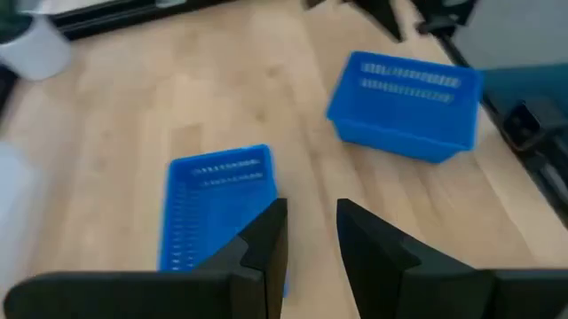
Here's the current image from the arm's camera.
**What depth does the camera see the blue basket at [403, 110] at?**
37.5 centimetres.

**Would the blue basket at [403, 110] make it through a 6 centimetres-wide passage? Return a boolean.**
False

